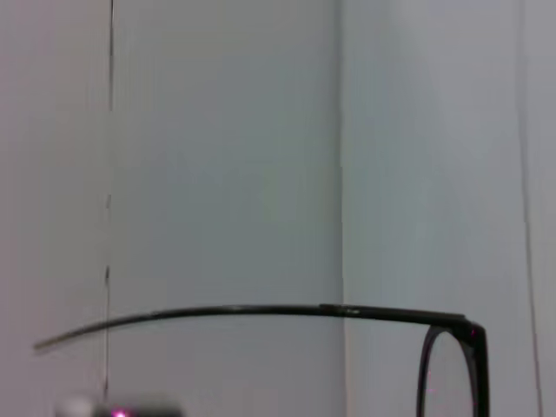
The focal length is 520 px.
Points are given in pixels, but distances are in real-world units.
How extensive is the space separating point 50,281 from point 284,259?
0.34 m

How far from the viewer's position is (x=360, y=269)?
0.82m

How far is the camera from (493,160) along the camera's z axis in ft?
1.91

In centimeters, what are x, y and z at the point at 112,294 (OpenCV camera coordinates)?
(-25.0, 12.4, 77.1)

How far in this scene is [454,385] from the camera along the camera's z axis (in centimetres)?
62.2

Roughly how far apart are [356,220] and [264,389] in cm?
30.4

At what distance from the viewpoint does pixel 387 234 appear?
75.7 cm

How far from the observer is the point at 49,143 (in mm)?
742

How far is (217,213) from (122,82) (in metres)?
0.24

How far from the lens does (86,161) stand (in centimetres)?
75.6

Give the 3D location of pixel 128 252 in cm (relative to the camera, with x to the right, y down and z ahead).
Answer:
(-22.8, 6.2, 77.5)

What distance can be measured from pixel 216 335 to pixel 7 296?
29.8cm

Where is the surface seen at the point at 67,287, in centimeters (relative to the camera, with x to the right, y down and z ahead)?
(-30.7, 11.1, 75.3)

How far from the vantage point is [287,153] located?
861 mm

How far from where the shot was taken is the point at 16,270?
0.73m

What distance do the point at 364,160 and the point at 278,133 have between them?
147 millimetres

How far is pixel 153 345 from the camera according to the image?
2.583 ft

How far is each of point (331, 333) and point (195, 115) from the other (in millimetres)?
411
